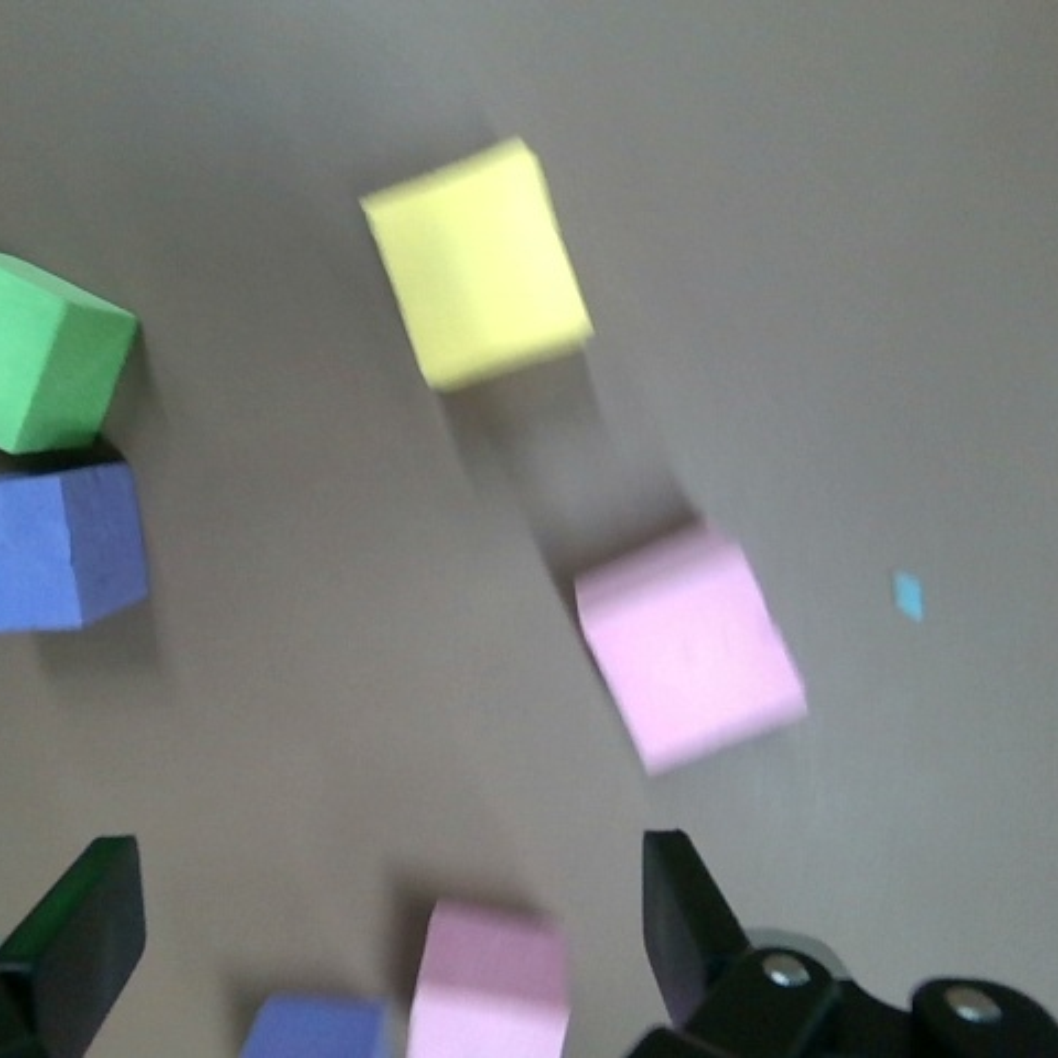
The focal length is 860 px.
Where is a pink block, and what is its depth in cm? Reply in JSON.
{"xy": [490, 981], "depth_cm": 34.2}
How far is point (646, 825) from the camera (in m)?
0.373
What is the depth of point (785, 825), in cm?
36.7
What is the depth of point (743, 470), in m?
0.345
